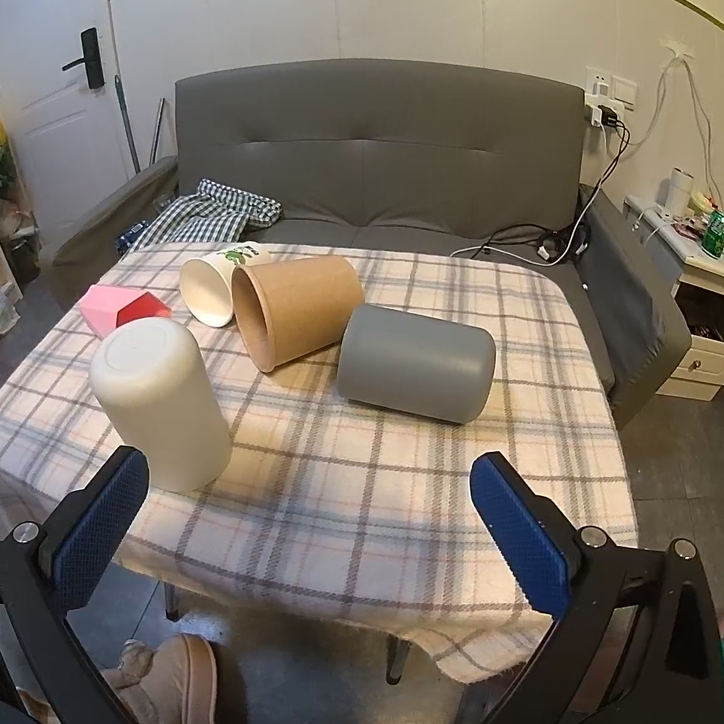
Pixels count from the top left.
[request] Hey, how wide's the brown cup at (291,307), in mm? Roughly is fine.
[reply] About 74 millimeters.
[request] Estimate the grey cup at (400,361)'s real width, not how big it looks in the image. [mm] Roughly is fine.
[reply] About 66 millimeters.
[request] Please tell me the depth of the white cup at (204,278) as seen from the camera. [mm] Roughly is fine.
[reply] About 357 millimeters.
[request] Estimate the physical length of the brown cup at (291,307) from the picture. [mm] Roughly is fine.
[reply] About 112 millimeters.
[request] What's the depth of the grey cup at (400,361) in this frame, in mm? Roughly is fine.
[reply] About 246 millimeters.
[request] Tell me the distance from the camera to the checked blanket at (340,511). [mm] Roughly is fine.
[reply] About 226 millimeters.
